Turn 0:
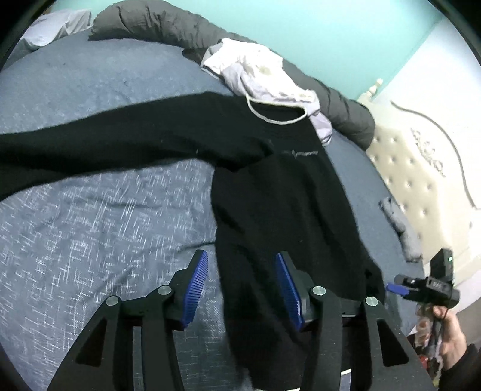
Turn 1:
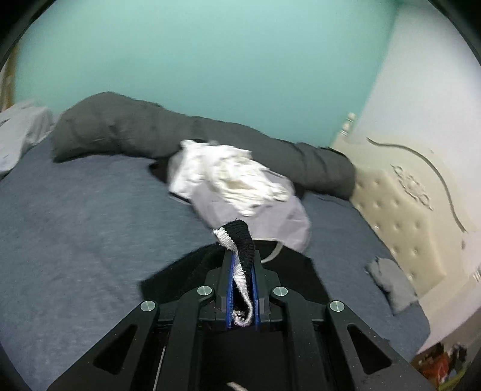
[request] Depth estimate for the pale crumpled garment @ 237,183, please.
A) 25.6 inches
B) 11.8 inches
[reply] A
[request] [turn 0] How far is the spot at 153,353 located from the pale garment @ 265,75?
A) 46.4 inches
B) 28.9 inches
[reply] B
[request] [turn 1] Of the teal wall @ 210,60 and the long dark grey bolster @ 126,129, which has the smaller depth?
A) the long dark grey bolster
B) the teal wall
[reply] A
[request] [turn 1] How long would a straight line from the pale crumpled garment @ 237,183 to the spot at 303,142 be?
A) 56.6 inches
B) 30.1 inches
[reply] B
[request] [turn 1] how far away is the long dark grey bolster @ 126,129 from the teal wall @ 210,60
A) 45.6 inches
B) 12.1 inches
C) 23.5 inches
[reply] C
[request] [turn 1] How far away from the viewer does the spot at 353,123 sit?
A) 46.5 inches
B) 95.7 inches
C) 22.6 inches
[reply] A
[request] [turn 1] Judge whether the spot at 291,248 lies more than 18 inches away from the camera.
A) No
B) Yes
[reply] B
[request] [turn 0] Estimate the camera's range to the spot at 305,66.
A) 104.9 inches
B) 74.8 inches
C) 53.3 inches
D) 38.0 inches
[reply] D
